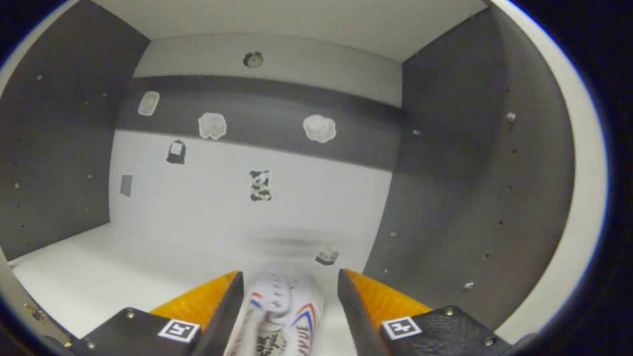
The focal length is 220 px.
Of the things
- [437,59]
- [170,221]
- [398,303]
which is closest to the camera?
[398,303]

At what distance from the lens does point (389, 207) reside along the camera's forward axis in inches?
12.36

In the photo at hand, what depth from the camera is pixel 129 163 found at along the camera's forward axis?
0.263 metres

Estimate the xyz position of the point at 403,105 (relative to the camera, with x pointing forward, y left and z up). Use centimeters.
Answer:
(31.8, -14.8, 13.7)

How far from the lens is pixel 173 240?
29.3 cm

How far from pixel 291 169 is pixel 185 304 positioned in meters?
0.248

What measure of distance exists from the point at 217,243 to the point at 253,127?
217 mm

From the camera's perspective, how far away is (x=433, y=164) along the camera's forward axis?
227mm

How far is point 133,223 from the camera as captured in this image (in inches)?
10.86

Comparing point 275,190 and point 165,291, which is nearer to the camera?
point 165,291

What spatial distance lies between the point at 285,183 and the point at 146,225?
0.269m

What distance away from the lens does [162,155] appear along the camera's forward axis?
0.905 feet

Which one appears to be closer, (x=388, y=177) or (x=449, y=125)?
(x=449, y=125)

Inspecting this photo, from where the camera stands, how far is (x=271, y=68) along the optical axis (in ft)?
0.947

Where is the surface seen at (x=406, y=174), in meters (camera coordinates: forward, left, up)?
(0.288, -0.130, 0.007)

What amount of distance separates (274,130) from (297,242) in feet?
0.648

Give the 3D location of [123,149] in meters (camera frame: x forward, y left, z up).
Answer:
(0.256, 0.334, 0.062)

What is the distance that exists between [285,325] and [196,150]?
11.43 inches

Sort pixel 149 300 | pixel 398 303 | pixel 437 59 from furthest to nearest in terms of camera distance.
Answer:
pixel 437 59
pixel 149 300
pixel 398 303

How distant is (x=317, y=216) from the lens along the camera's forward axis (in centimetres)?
31.9

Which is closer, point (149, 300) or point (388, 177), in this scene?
point (149, 300)

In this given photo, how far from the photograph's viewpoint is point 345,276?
140 mm

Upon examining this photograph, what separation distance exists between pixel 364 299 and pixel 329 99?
0.965ft
